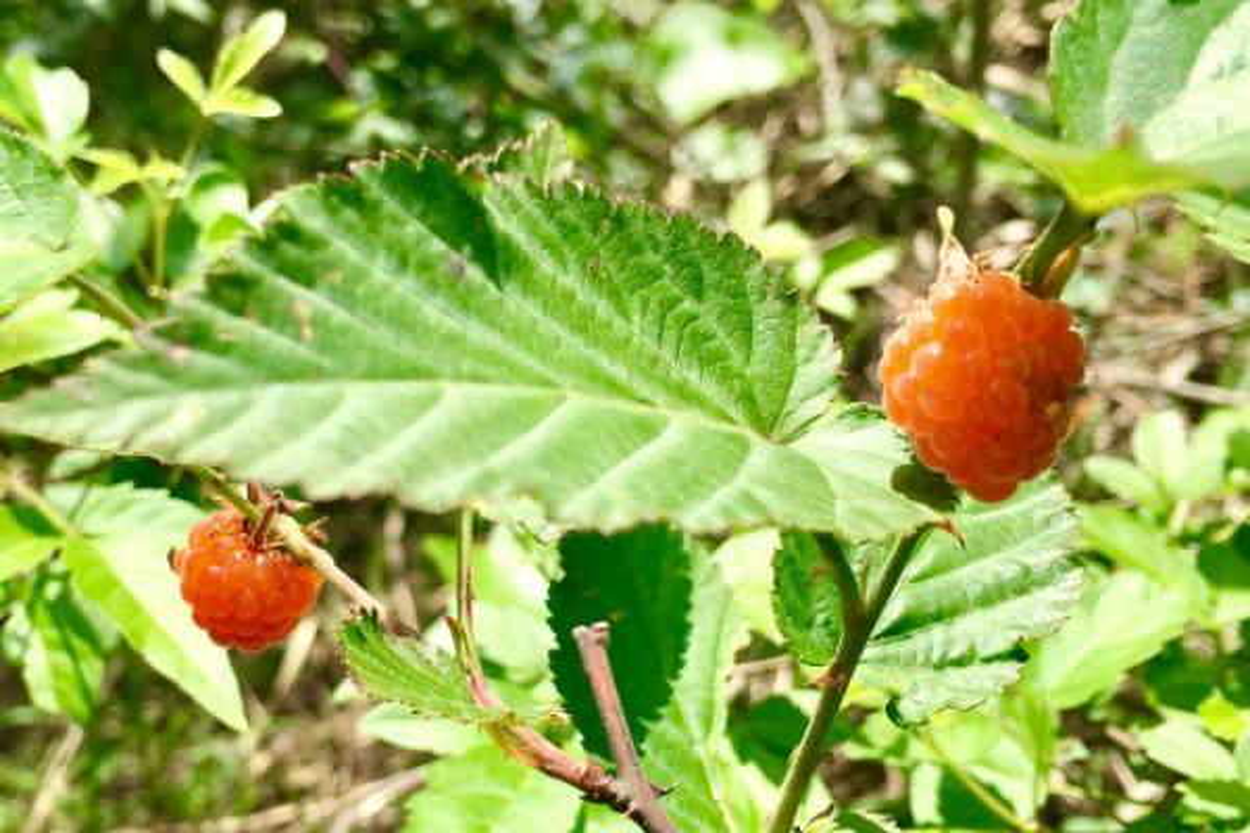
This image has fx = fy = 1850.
The distance from the camera to the ripe raspberry fruit @ (x=984, y=377) is 141 mm.
For the spot at pixel (x=1023, y=517) versus the light green leaf @ (x=1055, y=157), closer to the camera is the light green leaf @ (x=1055, y=157).
The spot at pixel (x=494, y=280) appears at a camera distance of 148 mm.
The camera is separated from the spot at pixel (x=255, y=257) by 139 mm.
